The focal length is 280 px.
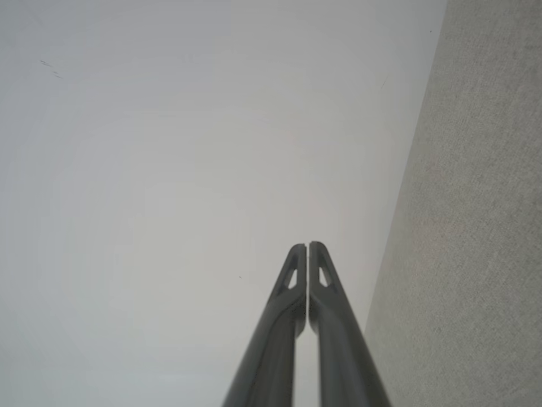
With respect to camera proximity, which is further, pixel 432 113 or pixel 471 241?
pixel 432 113

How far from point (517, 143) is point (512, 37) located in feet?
0.25

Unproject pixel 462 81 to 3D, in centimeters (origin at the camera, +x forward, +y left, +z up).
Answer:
(23.6, -17.7, 11.3)

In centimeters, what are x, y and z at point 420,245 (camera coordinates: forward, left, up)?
(31.3, -17.7, -5.0)

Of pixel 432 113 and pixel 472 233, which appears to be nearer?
pixel 472 233

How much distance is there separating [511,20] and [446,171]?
130mm

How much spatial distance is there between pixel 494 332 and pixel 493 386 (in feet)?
0.13

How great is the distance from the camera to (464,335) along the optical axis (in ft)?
0.71

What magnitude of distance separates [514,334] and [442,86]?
24.2cm

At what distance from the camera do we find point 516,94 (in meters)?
0.17

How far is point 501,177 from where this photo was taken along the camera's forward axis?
0.579 ft

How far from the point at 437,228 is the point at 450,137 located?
0.304ft

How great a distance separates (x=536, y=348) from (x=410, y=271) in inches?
7.65

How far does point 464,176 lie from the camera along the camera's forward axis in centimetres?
22.4

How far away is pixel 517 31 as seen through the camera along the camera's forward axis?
164 mm

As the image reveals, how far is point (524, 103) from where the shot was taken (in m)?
0.16

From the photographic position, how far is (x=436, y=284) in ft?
0.88

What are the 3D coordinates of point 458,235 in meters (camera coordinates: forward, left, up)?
(0.229, -0.166, -0.028)

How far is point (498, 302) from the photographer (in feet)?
0.58

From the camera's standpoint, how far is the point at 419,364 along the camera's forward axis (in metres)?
0.30
